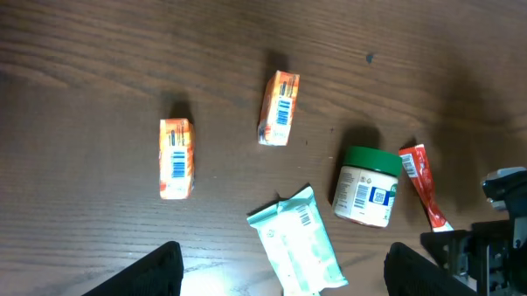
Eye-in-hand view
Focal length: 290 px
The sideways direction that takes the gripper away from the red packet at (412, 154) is left.
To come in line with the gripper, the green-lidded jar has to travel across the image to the left.
